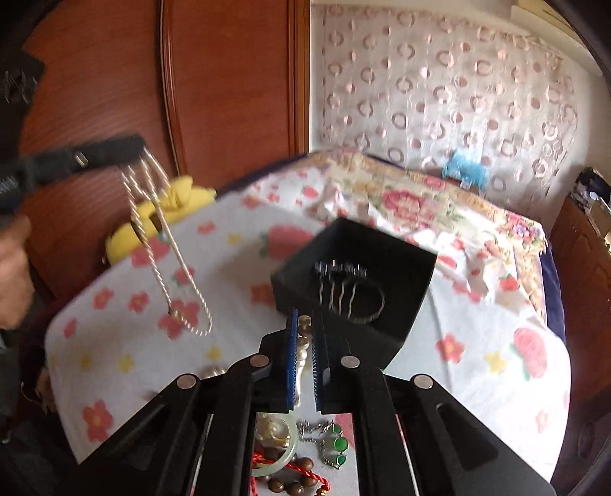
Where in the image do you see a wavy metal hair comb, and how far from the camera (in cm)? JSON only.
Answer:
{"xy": [339, 282], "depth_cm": 26.2}

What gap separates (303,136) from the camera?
2125 mm

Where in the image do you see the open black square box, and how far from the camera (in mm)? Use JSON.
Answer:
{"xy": [382, 244], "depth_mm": 263}

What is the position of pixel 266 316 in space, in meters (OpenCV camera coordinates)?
(-0.040, 0.063, 0.241)

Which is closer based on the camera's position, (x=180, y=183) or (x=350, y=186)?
(x=180, y=183)

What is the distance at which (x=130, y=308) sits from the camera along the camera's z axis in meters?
0.240

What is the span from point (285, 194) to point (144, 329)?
76.3 centimetres

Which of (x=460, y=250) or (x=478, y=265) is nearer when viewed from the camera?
(x=478, y=265)

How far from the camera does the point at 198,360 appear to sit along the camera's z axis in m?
0.200

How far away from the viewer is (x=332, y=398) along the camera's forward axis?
68 mm

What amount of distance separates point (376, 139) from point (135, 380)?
7.152 ft

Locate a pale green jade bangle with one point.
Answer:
[291, 450]

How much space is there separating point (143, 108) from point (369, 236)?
85.9 centimetres

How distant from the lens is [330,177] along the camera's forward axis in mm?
1082

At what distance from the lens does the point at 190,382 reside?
0.064 m

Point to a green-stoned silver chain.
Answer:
[336, 442]

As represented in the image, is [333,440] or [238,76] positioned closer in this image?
[333,440]

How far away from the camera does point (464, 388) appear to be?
6.49 inches

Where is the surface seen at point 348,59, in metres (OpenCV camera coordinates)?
(0.378, -1.706, 1.467)

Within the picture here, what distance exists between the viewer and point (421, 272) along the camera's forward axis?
240mm

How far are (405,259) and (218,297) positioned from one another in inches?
8.68
